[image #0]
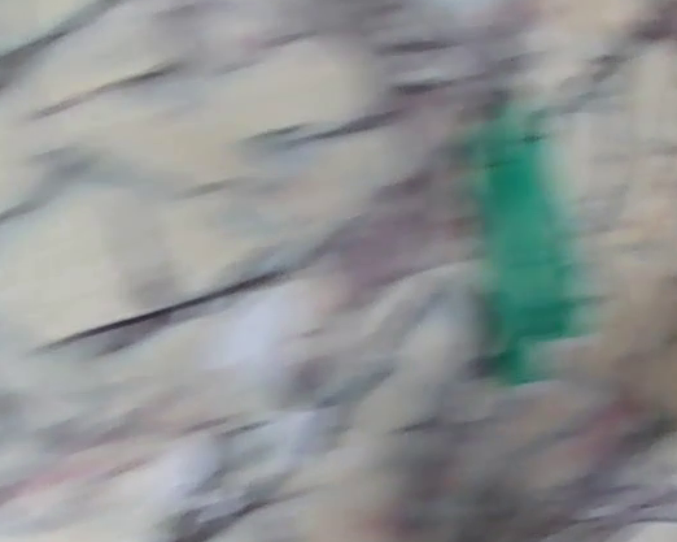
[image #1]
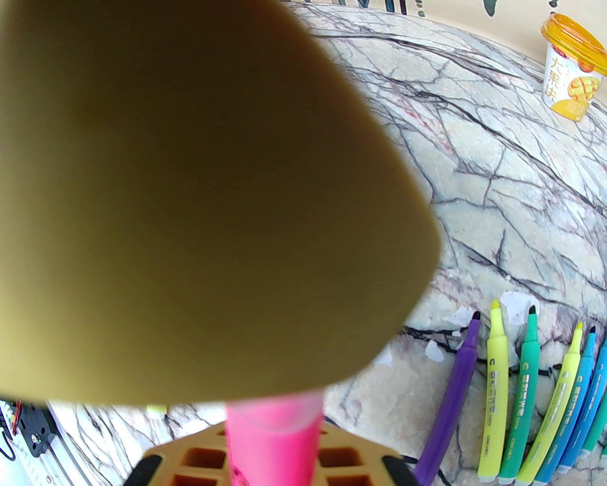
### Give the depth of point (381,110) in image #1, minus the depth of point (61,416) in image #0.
51 millimeters

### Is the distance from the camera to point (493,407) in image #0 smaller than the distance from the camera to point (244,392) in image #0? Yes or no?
no

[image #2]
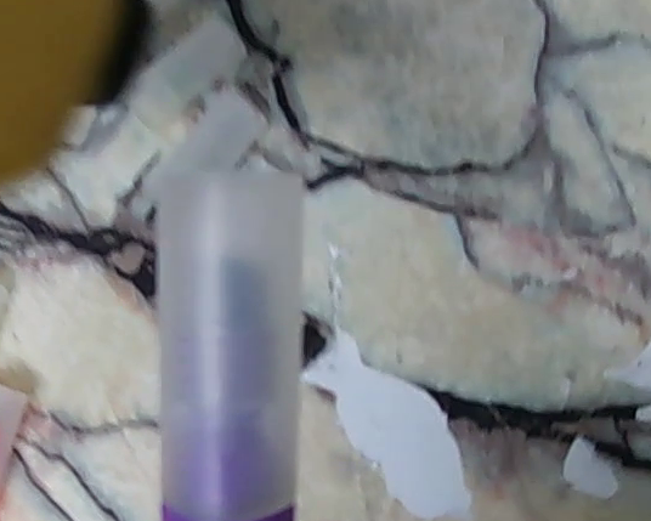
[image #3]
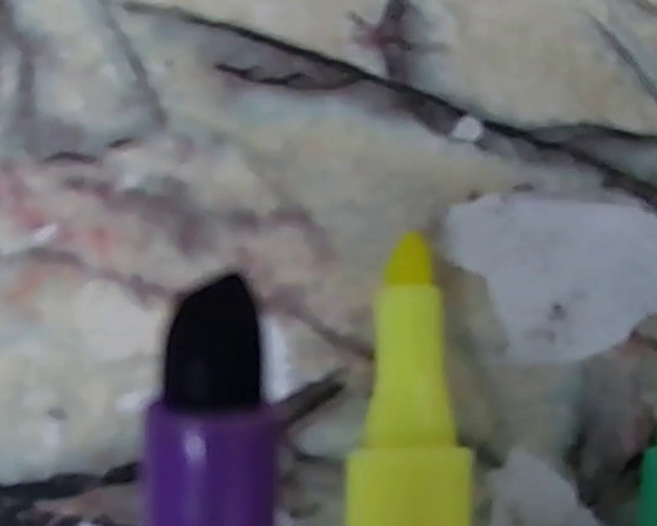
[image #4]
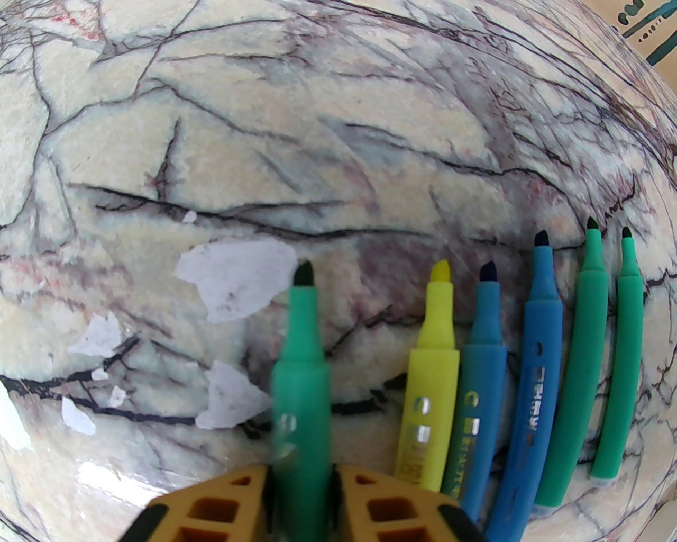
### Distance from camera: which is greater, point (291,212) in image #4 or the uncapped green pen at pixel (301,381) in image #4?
point (291,212) in image #4

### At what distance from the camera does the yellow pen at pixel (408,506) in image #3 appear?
94 millimeters

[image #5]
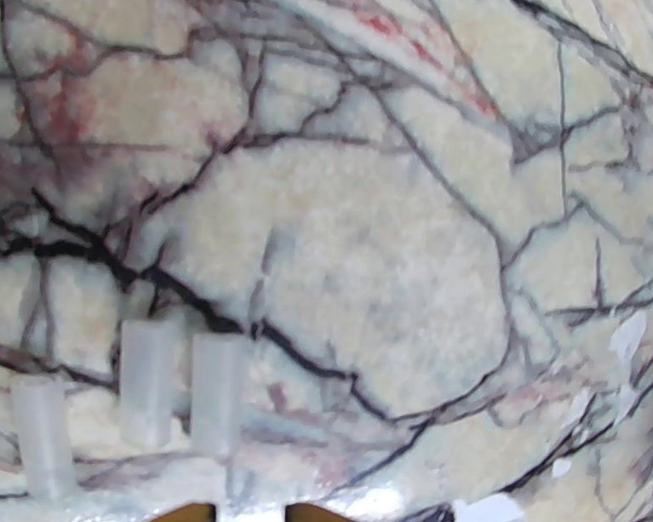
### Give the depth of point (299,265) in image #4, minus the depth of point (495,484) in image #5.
-122 millimeters

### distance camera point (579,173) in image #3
118 millimeters

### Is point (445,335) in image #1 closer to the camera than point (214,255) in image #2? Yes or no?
no

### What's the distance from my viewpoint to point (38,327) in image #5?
145 millimeters

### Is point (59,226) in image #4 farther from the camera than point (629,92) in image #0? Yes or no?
no

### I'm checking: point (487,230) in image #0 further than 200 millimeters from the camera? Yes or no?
yes

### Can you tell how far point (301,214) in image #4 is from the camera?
108 millimeters

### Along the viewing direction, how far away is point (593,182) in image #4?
124 millimeters

